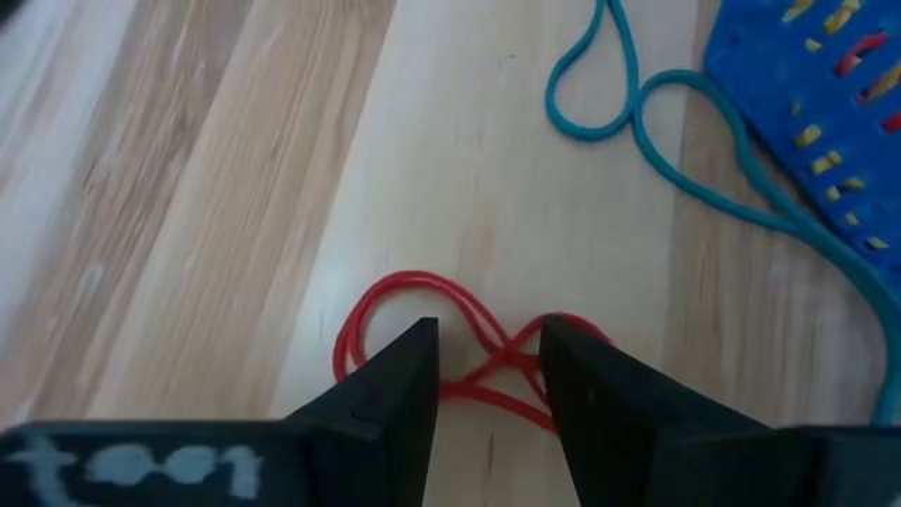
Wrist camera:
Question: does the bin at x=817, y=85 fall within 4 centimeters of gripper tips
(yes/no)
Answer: no

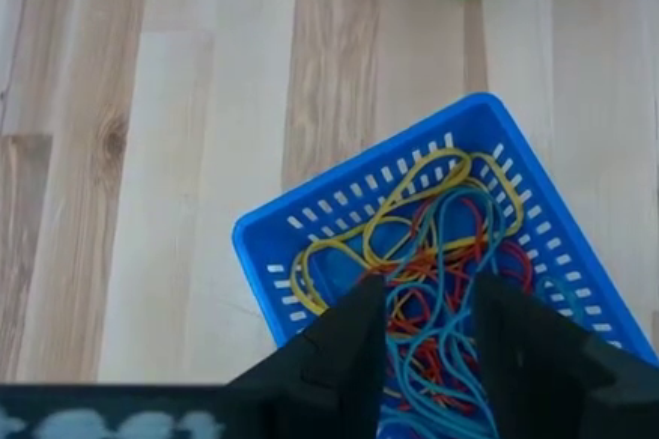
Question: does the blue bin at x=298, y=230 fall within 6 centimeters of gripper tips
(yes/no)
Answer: no

